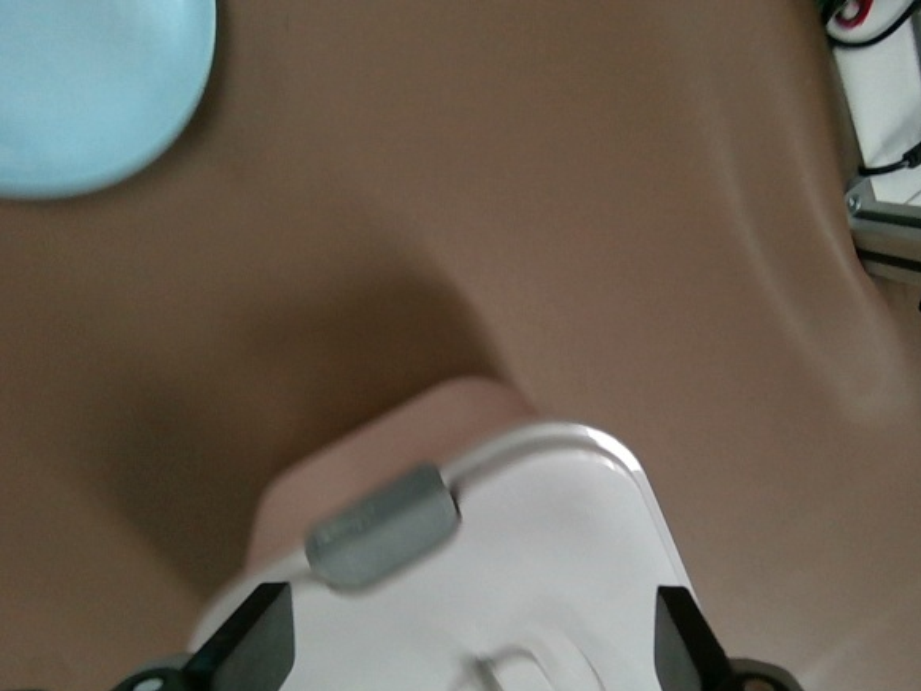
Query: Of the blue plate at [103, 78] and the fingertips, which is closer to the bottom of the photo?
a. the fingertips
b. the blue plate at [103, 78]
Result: a.
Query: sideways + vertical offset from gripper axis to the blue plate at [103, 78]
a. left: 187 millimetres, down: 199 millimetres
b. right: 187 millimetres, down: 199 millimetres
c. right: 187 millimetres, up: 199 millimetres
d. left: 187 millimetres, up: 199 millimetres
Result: d.
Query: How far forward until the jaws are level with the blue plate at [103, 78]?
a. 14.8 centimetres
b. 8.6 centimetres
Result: a.
